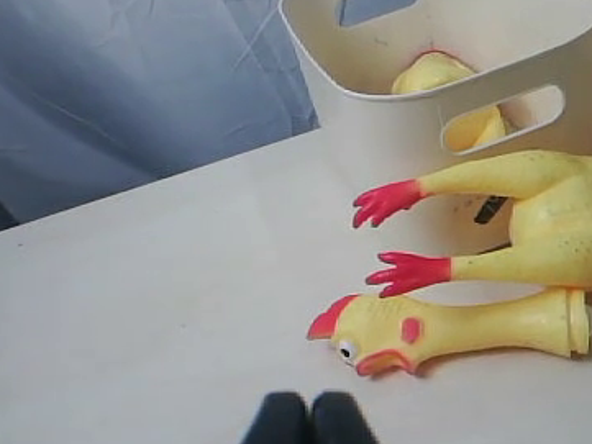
What's farther from the viewpoint: the point at (569, 169) or the point at (343, 267)?
A: the point at (343, 267) B: the point at (569, 169)

A

The point at (95, 177) and the point at (569, 169): distance?
A: 41 cm B: 69 cm

B

Depth estimate for the point at (95, 177), please.
A: 104 cm B: 167 cm C: 64 cm

A

